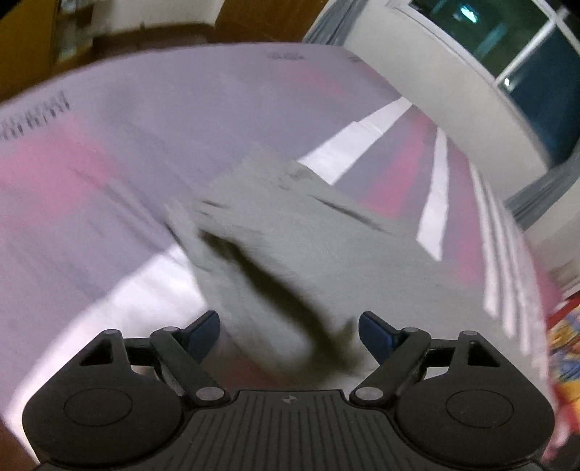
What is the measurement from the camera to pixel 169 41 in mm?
1446

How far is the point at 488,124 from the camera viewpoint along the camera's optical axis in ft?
4.363

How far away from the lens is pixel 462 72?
48.40 inches

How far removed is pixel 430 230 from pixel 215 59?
1.313 feet

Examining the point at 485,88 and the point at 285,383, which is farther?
the point at 485,88

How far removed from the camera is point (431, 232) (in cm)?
36.1

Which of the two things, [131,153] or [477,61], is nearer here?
[131,153]

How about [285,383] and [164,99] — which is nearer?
[285,383]

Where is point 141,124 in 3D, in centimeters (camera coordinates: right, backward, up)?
(-13.2, -19.8, 11.4)

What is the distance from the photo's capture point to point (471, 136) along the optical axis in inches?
56.63

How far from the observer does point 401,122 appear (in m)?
0.623

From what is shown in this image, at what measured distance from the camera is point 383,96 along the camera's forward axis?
0.690m

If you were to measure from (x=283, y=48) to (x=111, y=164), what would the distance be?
0.534 meters

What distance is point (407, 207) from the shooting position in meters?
0.358

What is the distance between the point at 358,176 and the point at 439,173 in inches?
13.97

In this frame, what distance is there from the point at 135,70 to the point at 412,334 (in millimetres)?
357

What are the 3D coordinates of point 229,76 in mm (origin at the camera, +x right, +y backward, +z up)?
(-81, -301, 234)

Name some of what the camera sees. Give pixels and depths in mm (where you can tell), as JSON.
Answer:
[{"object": "grey pants", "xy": [290, 246]}, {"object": "striped bed", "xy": [108, 152], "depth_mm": 172}]
